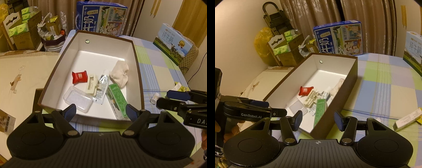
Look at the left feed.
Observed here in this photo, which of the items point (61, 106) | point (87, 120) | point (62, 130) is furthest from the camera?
point (61, 106)

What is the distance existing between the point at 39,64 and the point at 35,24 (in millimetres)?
517

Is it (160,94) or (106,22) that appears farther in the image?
(106,22)

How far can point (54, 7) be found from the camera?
41.12 inches

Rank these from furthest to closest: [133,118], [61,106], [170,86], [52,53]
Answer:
[52,53] → [170,86] → [61,106] → [133,118]

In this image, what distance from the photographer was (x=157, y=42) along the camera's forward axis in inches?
24.16

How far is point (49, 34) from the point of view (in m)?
0.82

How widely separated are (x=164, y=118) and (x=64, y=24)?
1743mm

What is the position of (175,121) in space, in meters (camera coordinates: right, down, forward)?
(0.067, 0.036, 0.062)

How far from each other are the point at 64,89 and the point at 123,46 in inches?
12.24

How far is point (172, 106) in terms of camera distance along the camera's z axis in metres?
0.12

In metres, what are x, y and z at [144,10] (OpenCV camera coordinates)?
(0.596, -0.994, 0.952)

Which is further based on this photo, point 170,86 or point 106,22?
point 106,22

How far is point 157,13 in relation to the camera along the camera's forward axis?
69.2 cm

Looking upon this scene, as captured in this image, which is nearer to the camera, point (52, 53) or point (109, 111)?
point (109, 111)

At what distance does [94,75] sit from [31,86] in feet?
1.87

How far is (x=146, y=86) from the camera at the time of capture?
400mm

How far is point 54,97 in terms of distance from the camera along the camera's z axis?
0.878ft

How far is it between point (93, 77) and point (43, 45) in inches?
40.30

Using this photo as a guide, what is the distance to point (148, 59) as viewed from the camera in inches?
20.34

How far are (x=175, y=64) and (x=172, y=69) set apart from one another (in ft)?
0.33

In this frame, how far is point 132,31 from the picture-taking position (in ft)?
4.45

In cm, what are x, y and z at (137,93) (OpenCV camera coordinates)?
(10.3, 3.2, 25.8)
